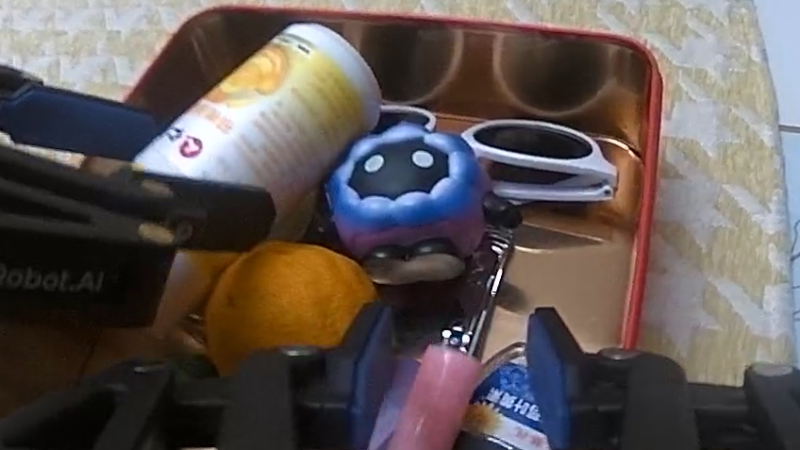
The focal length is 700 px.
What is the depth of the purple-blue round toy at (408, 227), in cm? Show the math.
Real span ≈ 5.0 cm
Edge pixels: (408, 124), (408, 283)
Span in the image = 283 − 124 = 159 px
Distance from the camera = focal length × real span ÷ span in the image = 700 × 5.0 ÷ 159 = 22.0 cm
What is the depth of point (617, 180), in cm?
23.7
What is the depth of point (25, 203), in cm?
10.8
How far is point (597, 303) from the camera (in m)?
0.231
